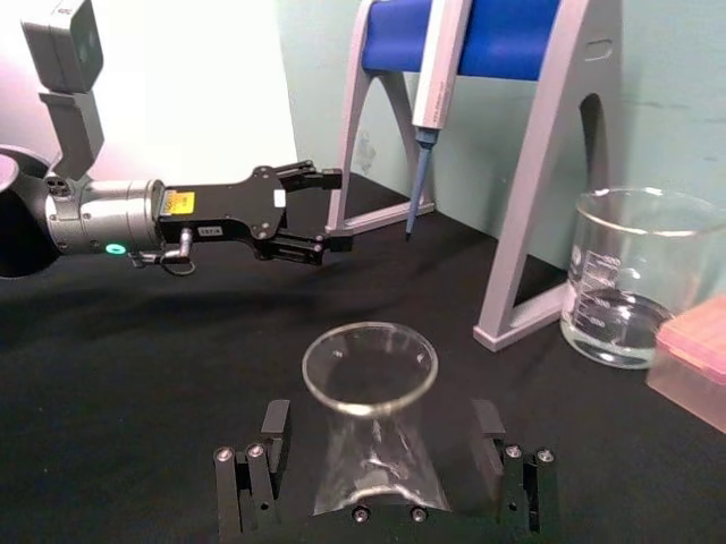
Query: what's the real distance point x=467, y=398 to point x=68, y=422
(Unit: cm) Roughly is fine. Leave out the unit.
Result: 30
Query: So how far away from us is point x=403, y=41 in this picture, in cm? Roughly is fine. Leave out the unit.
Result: 44
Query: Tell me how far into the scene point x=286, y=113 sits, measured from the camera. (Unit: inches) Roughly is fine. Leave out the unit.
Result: 42
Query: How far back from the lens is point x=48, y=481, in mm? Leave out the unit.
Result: 289
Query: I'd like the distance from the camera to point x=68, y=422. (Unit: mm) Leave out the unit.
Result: 334
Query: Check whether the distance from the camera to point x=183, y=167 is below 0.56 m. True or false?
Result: false
